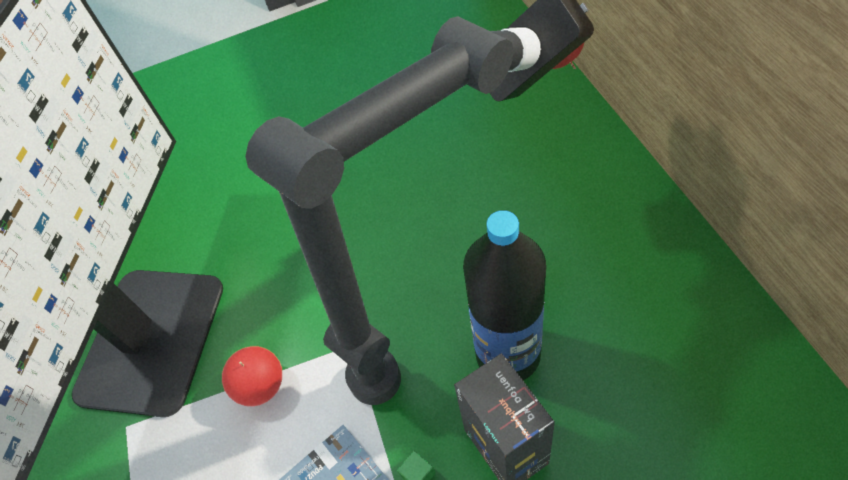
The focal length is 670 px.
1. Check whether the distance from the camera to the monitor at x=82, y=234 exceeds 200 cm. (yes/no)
no
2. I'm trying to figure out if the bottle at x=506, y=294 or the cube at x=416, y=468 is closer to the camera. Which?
bottle
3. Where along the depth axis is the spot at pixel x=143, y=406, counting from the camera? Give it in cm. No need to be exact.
92
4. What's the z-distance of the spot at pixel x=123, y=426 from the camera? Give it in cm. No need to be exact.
92
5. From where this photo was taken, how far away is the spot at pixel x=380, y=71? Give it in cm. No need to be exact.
124
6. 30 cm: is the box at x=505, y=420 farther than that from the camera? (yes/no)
yes
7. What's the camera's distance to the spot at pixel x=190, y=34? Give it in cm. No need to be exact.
246
